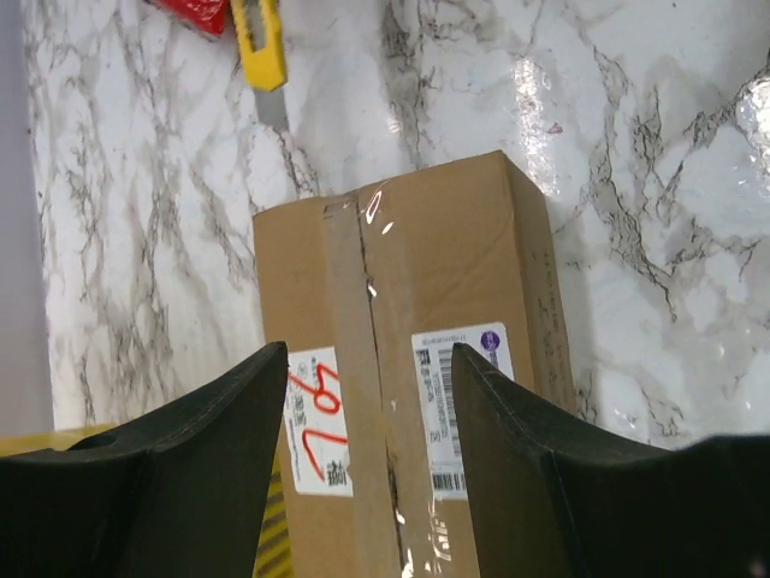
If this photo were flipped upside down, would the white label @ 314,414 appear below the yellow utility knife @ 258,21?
No
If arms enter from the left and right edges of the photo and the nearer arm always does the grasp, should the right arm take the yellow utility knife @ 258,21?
No
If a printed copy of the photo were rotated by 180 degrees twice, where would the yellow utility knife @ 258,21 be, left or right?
Left
